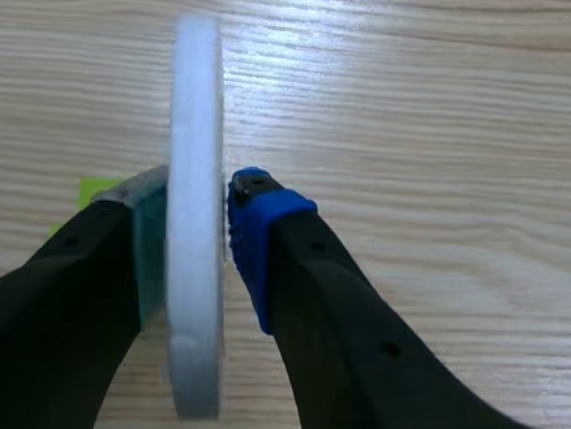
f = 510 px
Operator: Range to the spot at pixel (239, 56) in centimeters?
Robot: 16.7
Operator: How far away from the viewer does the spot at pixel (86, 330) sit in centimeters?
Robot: 8.5
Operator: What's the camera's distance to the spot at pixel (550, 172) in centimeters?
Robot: 18.0
